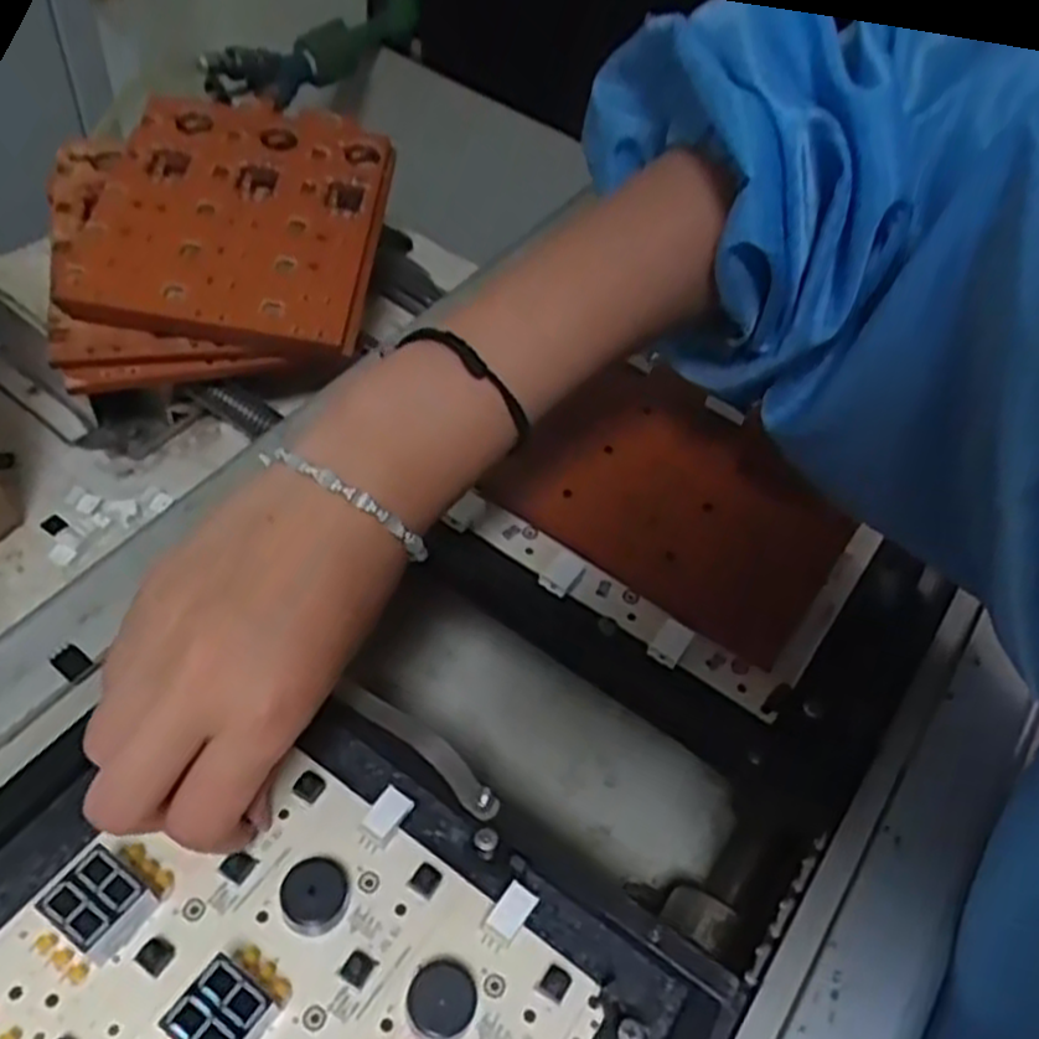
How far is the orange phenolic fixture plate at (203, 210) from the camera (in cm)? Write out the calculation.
Edge pixels: (79, 196), (373, 249)
True span ≈ 17.7 cm
Span in the image = sqrt((373 - 79)^2 + (249 - 196)^2) = 299 px
Focal length ≈ 920 px
Depth = focal length * true span / span in the image = 920 * 17.7 / 299 = 54.5 cm
